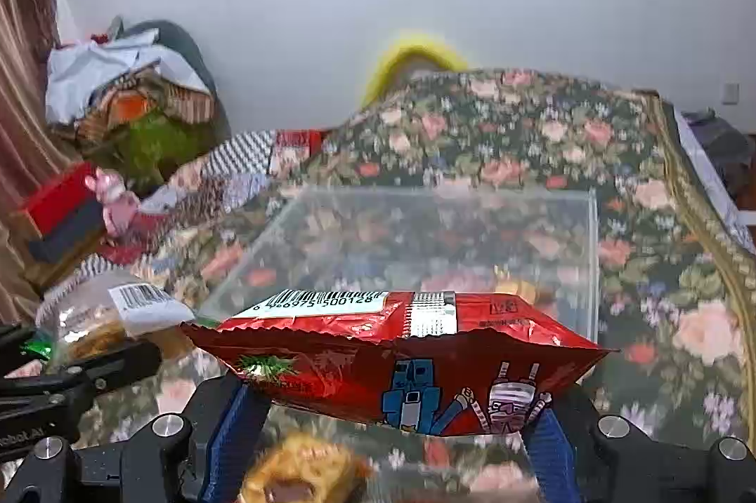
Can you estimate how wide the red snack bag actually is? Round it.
0.03 m
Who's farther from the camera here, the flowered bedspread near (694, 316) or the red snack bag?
the flowered bedspread
